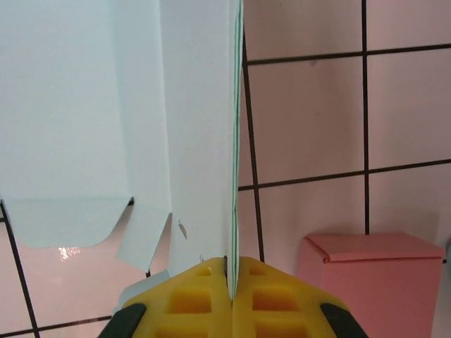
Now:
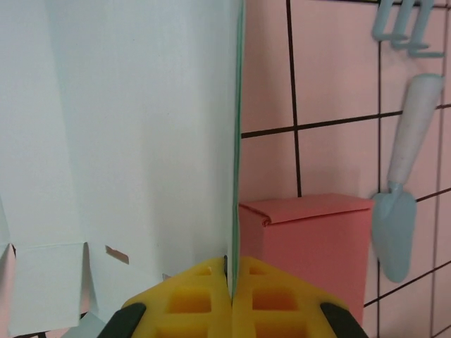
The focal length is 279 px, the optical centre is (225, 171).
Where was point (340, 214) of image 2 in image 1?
[404, 260]
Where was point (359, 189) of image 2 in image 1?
[436, 234]
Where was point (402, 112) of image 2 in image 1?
out of view
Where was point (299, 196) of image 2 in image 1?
[367, 234]
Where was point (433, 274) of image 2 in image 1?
out of view
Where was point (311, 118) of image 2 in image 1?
[385, 162]
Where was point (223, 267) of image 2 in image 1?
on the gripper
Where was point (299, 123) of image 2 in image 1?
[371, 167]
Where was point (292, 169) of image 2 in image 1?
[362, 208]
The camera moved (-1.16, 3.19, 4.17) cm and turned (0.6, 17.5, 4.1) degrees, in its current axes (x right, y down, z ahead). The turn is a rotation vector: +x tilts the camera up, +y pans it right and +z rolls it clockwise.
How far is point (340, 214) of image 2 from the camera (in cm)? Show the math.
Same point in image 1: (404, 260)
Lens distortion: small
With the camera's turn undone = (404, 260) rotated by (-0.6, -17.5, -4.1) degrees = (306, 243)
Shift in x = 306 − 340 = -34 px
Pixels from centre = 306 − 225 = 81 px
Depth = (focal length × move right − pixels from centre × move ahead) ÷ shift = (279 × (-1.16) − 81 × 4.17) ÷ (-34) = (-323.64 − 337.77) ÷ (-34) = -661.41 ÷ (-34) = 19.5 cm
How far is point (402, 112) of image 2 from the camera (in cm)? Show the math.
Same point in image 1: out of view, so can't triangulate
Estimated depth ≈ 27.7 cm
